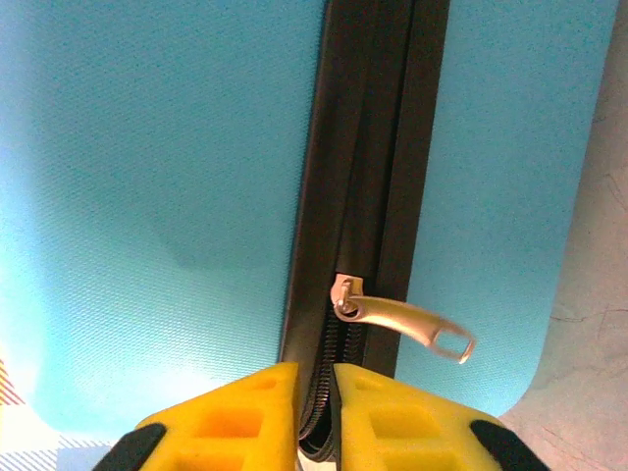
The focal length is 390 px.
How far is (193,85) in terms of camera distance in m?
0.092

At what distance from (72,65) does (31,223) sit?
36 mm

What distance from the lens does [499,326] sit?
136mm

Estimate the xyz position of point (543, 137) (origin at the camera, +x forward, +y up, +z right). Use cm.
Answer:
(12.7, 3.3, 7.7)

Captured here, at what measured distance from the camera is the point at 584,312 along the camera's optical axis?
0.156m

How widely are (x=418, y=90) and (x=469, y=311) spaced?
74 millimetres

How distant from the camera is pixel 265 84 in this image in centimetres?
9.7

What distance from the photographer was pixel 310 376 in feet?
0.361

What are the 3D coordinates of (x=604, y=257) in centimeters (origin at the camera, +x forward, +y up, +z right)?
(15.0, -0.8, 11.6)

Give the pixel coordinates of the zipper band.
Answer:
(368, 147)

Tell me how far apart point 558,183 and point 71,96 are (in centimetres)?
14.8

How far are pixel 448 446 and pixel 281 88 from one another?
8.5 centimetres

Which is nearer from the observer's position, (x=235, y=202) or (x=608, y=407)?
(x=235, y=202)

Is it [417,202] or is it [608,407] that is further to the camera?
[608,407]

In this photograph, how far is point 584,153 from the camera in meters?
0.134

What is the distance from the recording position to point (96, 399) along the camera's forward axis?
102 mm

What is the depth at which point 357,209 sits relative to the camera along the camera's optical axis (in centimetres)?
10.6
